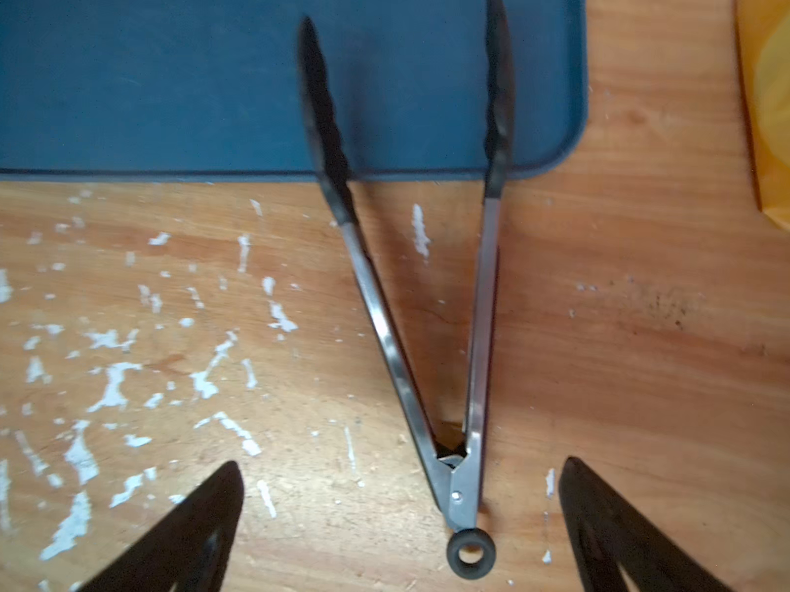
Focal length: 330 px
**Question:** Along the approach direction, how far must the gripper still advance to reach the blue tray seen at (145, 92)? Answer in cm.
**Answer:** 17.0 centimeters

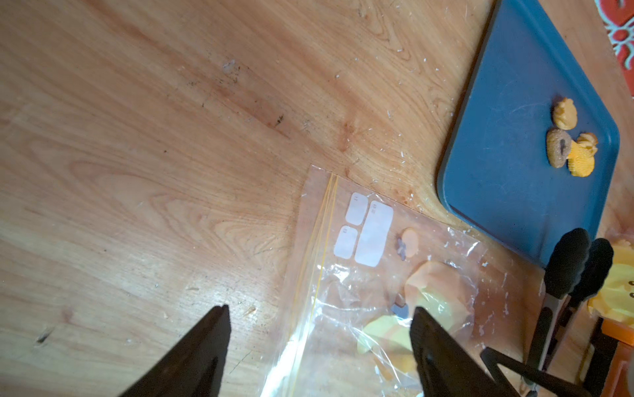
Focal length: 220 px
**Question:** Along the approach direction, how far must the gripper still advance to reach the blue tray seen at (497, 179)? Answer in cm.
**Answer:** 19.0 centimeters

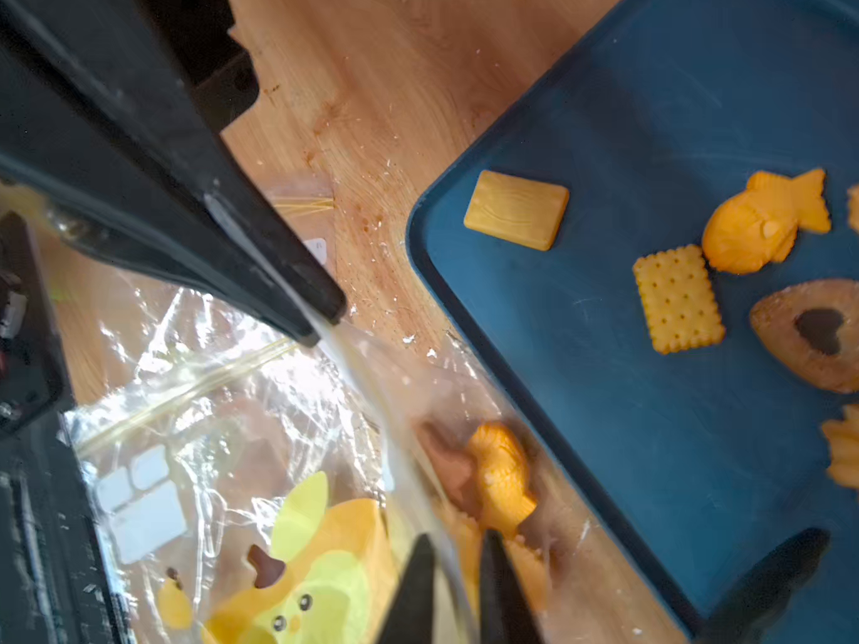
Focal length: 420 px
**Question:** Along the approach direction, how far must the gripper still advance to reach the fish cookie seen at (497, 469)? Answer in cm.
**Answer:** 10.5 centimeters

